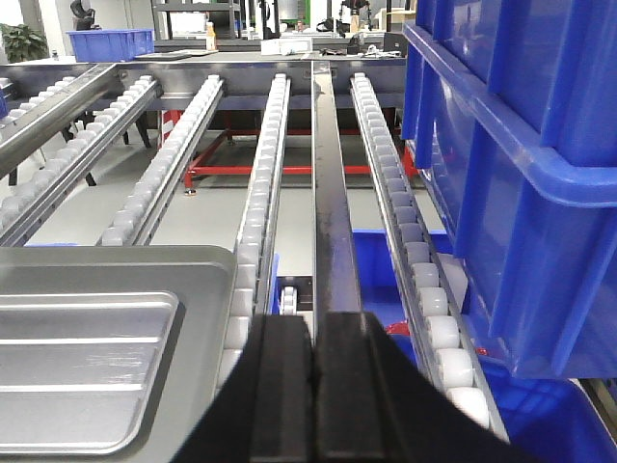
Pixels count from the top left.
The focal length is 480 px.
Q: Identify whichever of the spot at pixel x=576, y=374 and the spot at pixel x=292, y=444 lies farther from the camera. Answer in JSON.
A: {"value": "spot at pixel x=576, y=374"}
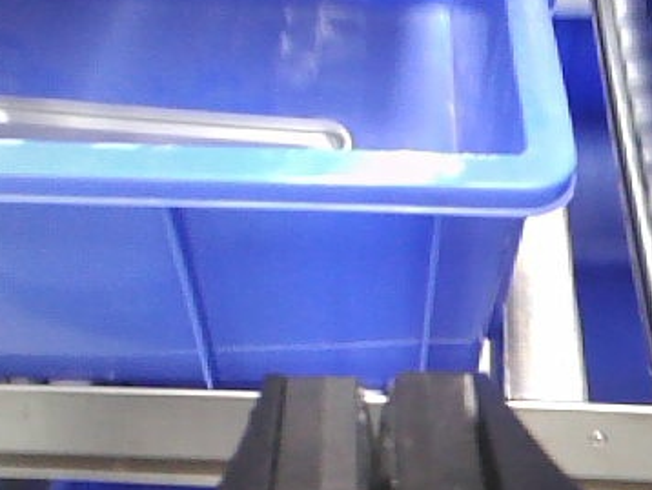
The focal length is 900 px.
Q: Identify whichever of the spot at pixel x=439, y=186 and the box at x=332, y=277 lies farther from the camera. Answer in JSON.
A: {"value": "box at x=332, y=277"}
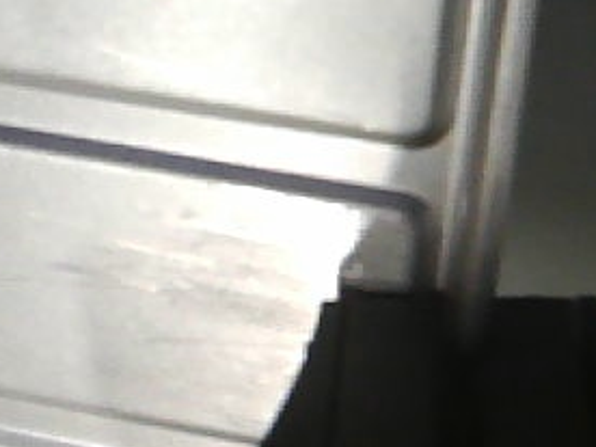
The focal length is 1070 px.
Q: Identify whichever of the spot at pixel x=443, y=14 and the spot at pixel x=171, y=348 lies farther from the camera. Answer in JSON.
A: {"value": "spot at pixel x=171, y=348"}
